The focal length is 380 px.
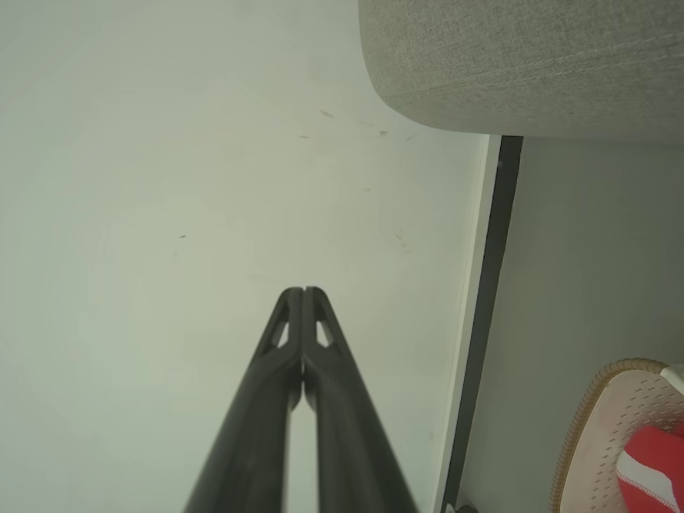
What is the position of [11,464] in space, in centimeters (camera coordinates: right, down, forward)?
(-69.4, 43.3, 67.4)

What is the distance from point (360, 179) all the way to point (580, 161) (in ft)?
1.044

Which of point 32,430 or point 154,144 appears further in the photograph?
point 32,430

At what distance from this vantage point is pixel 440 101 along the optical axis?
0.326 m

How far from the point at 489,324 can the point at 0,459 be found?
105.8cm

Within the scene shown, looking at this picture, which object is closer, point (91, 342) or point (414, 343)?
point (91, 342)

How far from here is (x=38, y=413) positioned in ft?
2.139

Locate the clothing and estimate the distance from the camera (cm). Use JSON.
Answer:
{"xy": [672, 475], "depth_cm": 34.9}

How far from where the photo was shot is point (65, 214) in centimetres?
55.6

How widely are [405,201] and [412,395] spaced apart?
1.428ft

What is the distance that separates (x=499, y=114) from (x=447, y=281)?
1.561ft

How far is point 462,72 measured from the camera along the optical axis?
262 mm

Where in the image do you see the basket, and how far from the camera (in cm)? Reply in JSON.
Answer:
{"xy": [594, 421], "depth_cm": 40.1}

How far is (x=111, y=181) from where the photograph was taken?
1.826 feet

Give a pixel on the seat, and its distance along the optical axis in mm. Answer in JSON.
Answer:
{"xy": [594, 51], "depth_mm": 167}

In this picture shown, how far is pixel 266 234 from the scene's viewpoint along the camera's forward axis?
63.4 centimetres

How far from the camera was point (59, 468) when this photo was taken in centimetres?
70.2

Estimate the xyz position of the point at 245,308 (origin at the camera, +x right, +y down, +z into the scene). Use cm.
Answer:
(-17.9, 9.5, 67.2)

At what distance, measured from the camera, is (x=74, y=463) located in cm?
70.7

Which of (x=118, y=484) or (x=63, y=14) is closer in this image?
(x=63, y=14)
